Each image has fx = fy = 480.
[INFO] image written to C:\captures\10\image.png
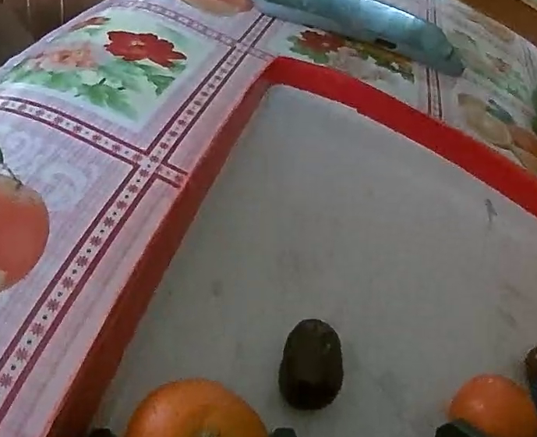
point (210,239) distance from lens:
17 centimeters.
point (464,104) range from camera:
32 centimeters.
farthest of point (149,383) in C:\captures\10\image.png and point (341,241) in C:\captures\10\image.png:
Point (341,241) in C:\captures\10\image.png.
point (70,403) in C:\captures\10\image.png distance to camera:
9 centimeters.
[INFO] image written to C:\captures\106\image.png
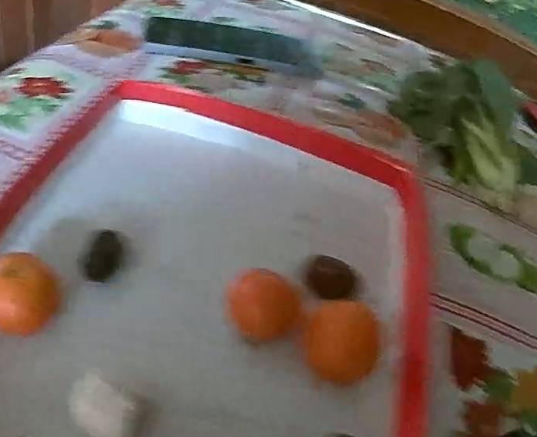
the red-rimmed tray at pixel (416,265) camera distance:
24 centimeters.
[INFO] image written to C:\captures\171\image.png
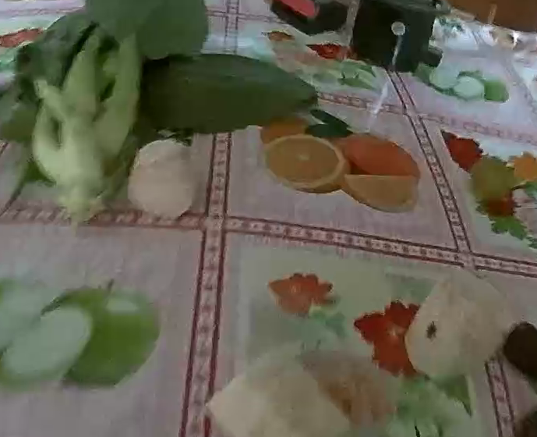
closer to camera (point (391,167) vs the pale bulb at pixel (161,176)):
The pale bulb at pixel (161,176).
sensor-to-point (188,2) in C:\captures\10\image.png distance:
29 centimeters.
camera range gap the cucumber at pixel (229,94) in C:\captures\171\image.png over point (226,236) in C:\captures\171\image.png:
7 centimeters.
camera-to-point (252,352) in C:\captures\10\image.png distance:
14 centimeters.
